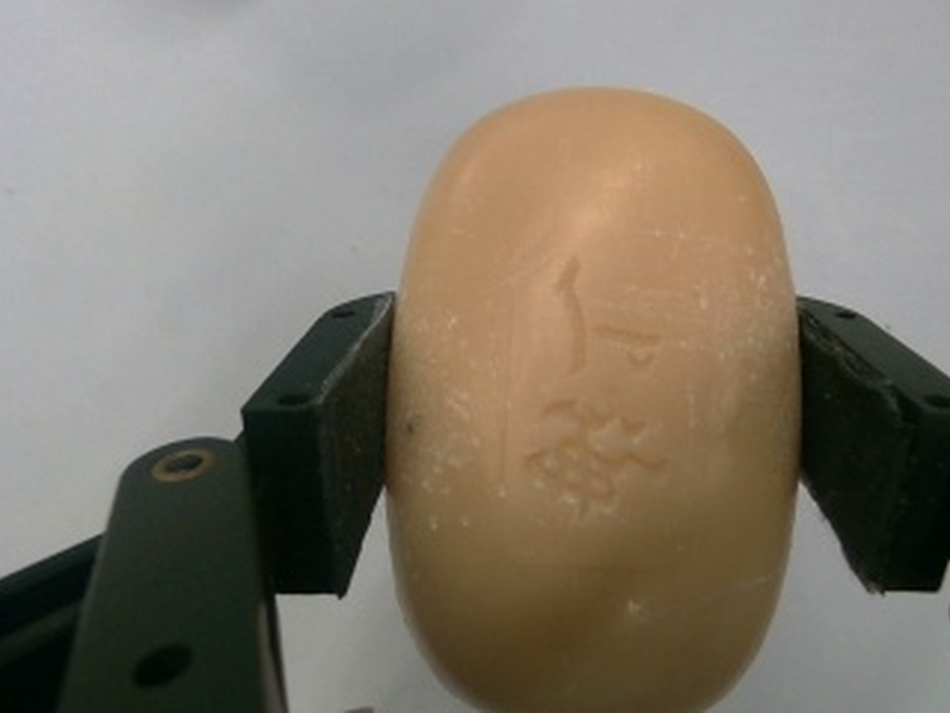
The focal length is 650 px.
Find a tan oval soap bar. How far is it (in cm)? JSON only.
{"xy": [595, 363], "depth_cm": 7.5}
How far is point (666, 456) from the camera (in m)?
0.075
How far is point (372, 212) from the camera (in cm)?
18.1
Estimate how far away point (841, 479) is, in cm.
8.4
